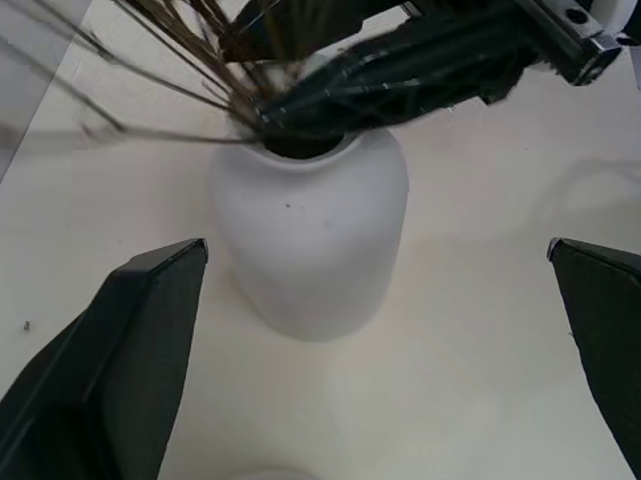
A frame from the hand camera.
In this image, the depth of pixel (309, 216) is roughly 7 in.
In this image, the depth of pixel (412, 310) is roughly 11 in.
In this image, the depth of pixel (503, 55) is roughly 5 in.
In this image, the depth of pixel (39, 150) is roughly 13 in.
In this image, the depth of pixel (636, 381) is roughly 3 in.
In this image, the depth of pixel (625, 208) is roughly 12 in.
